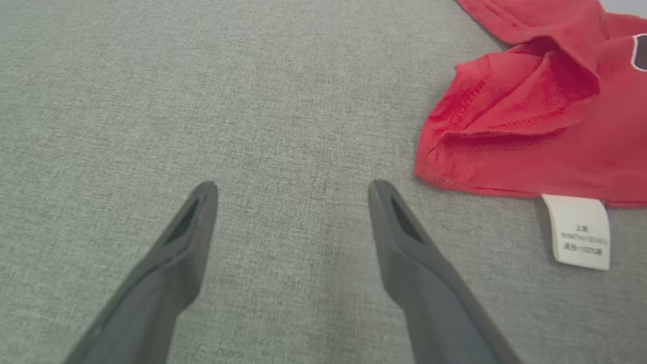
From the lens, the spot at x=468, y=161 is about 18 cm away.
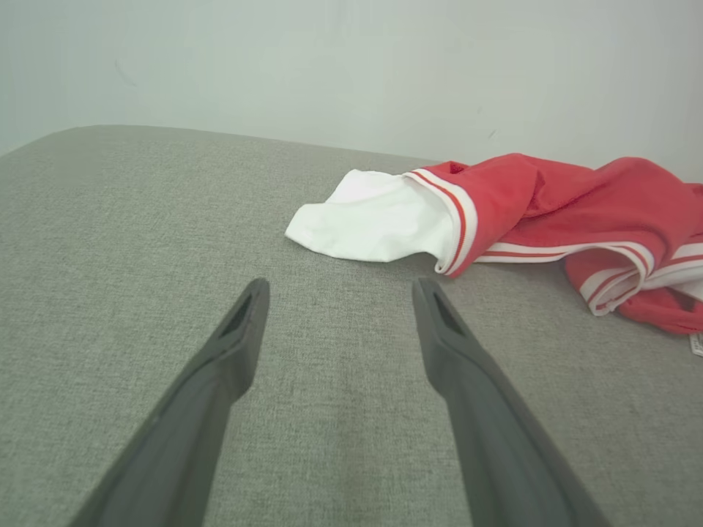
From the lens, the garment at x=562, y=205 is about 25 cm away.
